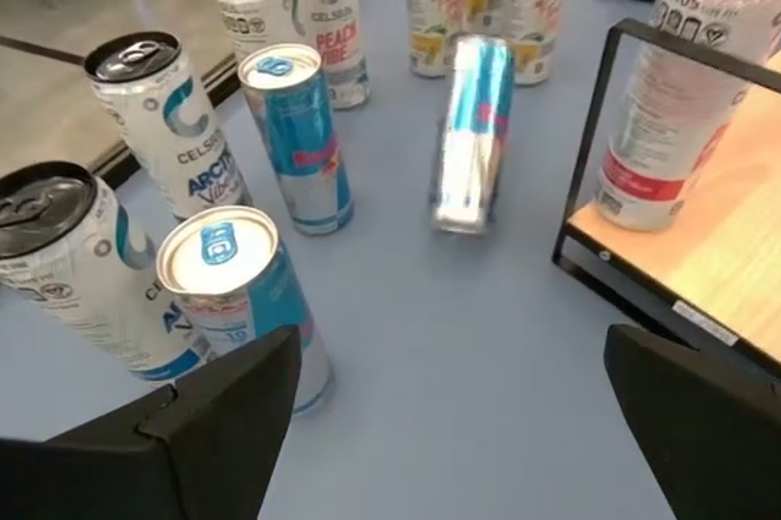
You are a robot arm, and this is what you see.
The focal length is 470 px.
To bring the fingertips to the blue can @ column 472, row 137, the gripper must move 3.3 cm right, 2.6 cm up and 25.5 cm forward.
